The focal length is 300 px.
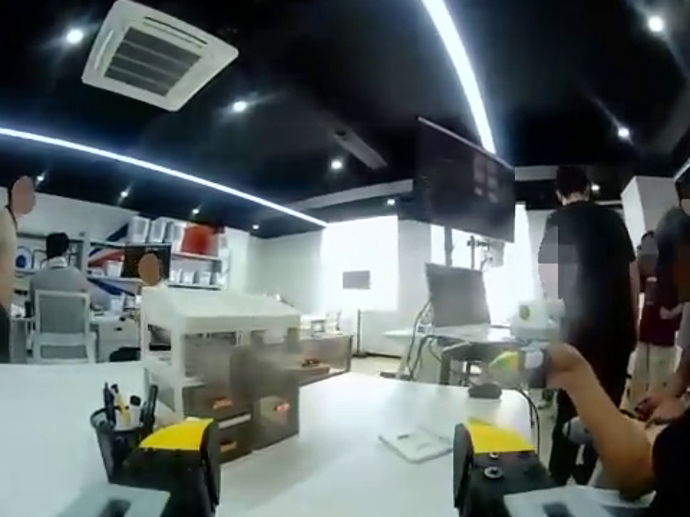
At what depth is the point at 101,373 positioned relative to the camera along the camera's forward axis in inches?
24.67

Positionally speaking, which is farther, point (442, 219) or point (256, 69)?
point (256, 69)

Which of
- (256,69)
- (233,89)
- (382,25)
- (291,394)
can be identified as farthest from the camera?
(233,89)

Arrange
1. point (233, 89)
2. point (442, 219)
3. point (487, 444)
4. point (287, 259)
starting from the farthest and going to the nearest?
point (287, 259)
point (233, 89)
point (442, 219)
point (487, 444)

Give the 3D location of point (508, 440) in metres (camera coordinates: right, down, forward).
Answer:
(0.061, 0.065, 0.084)

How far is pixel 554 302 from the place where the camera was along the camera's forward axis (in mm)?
379

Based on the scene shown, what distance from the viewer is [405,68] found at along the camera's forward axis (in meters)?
2.214

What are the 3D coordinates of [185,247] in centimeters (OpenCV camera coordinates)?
(-278.9, -24.1, 481.1)

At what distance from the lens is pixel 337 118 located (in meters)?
3.033

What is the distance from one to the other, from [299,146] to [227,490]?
3.745 meters

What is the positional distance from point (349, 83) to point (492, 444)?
2930 mm

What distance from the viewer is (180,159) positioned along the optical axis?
3.553m

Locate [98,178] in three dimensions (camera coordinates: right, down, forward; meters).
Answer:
(-3.751, -1.330, 3.388)

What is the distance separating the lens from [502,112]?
251.0 centimetres

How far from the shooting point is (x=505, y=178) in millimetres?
1112

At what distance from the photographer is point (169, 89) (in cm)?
166.4

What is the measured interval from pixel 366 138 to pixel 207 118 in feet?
6.045

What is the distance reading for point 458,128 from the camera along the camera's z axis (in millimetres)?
3023

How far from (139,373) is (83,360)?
1386 mm

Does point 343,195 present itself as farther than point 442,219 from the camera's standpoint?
Yes

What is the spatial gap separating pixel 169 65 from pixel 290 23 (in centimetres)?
91.4

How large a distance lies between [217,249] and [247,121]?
10.142 feet

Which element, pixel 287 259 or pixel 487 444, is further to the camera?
pixel 287 259
